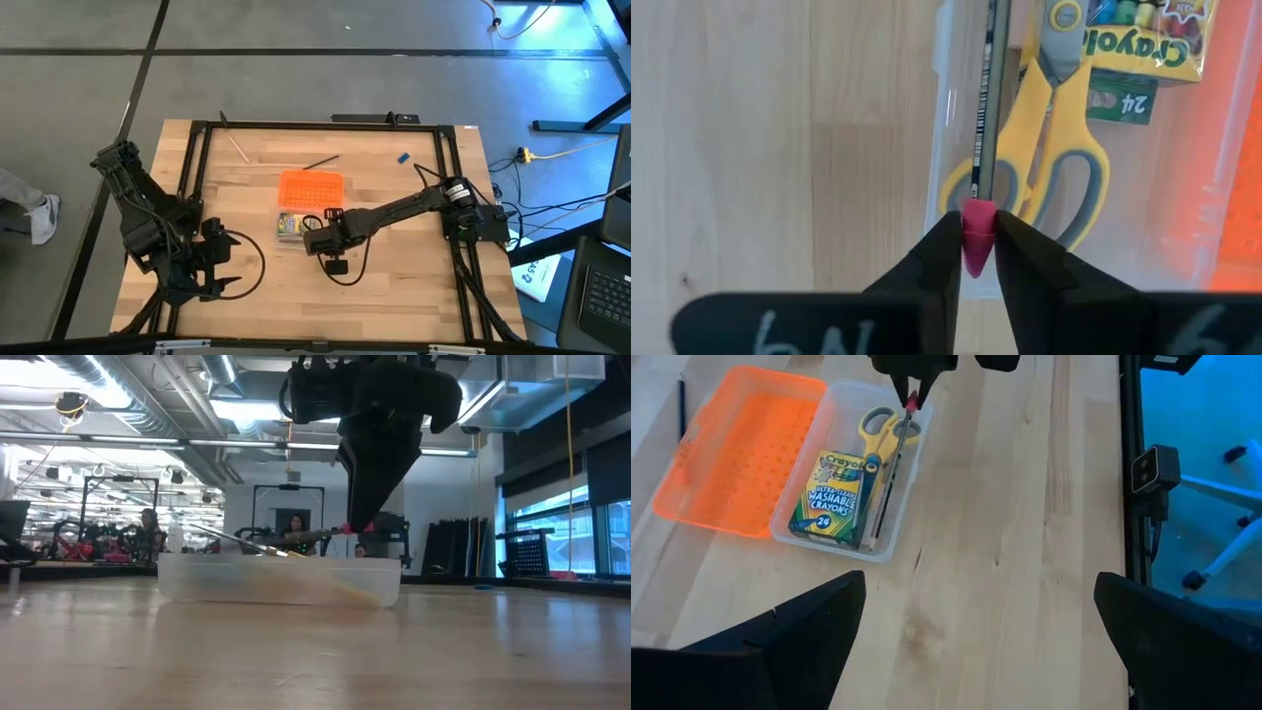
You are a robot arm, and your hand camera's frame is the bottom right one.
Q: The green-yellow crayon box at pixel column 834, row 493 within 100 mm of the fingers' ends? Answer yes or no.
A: No.
